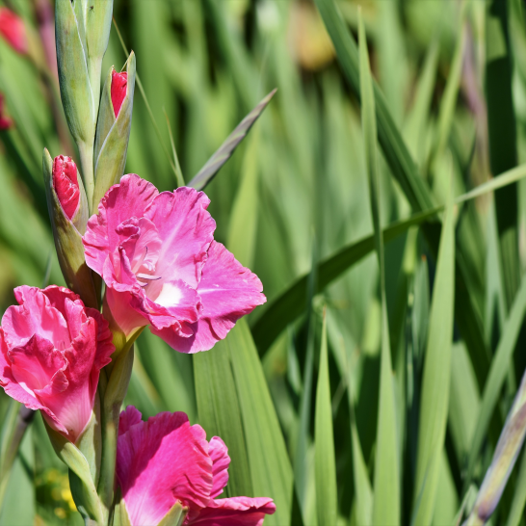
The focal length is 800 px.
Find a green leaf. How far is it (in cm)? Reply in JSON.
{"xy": [385, 372], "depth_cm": 51.6}
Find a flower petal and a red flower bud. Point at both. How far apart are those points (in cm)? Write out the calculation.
Flower petal: pixel (218, 302), depth ~ 37.8 cm
Red flower bud: pixel (65, 184), depth ~ 36.8 cm
Gap across the image ~ 8.9 cm
Depth gap = 37.8 - 36.8 = 1.0 cm
Total distance = sqrt(gap across the image**2 + depth gap**2) = sqrt(8.9**2 + 1.0**2) = 9.0 cm
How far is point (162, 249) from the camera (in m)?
0.381
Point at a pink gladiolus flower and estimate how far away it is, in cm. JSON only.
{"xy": [167, 266], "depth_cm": 38.4}
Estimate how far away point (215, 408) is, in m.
0.509
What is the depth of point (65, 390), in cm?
36.4
